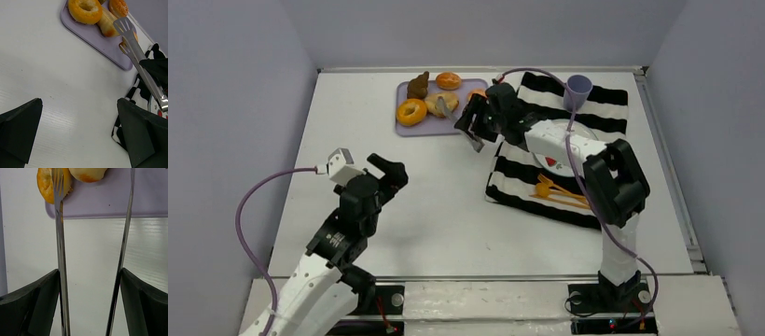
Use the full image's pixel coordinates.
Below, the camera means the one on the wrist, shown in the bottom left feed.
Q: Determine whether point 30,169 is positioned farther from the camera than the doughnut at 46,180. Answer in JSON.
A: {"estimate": true}
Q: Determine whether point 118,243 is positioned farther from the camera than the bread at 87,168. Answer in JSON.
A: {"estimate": true}
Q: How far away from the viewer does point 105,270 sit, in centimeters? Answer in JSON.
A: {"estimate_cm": 26.0}
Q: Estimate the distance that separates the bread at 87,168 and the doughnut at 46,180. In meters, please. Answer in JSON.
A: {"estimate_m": 0.118}
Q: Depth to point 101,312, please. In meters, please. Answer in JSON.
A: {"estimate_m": 0.281}
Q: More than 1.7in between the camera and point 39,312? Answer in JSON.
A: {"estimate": true}
